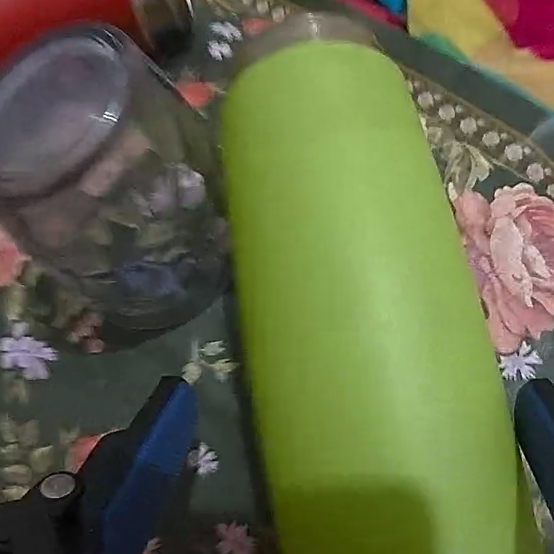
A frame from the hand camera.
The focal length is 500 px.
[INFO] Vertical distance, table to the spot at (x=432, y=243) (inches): 2.1
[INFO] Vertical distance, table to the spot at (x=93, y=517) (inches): 3.4
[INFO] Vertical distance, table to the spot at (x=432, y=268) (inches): 2.2
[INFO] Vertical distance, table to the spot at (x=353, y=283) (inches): 2.3
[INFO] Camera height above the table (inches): 6.3
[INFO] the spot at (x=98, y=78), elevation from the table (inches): 3.2
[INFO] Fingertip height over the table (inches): 1.1
